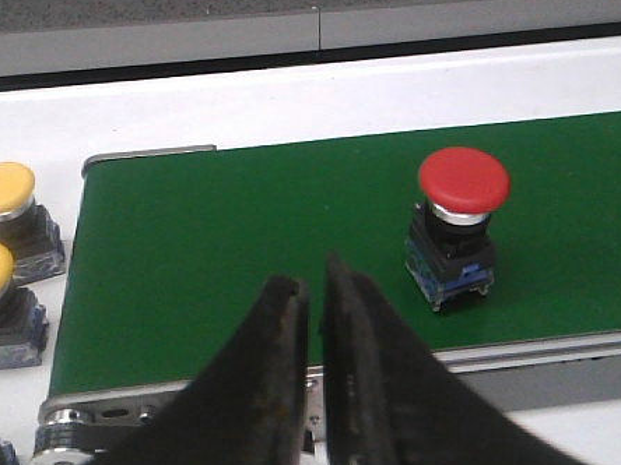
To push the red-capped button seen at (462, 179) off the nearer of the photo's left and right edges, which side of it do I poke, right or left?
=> left
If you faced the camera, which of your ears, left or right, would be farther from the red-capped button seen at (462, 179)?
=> right
